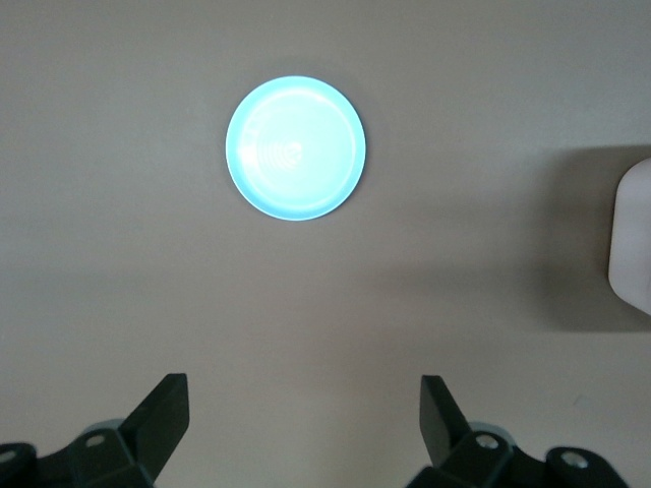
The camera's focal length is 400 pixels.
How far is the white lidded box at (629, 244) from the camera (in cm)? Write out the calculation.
Physical span ≈ 17.3 cm
Endpoints: (629, 170), (629, 304)
Span in pixels = 304 − 170 = 134 px
Distance from the camera = focal length × physical span / span in pixels = 400 × 17.3 / 134 = 51.6 cm
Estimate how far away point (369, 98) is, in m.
0.521
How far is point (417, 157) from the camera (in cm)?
53.0
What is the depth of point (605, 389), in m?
0.574
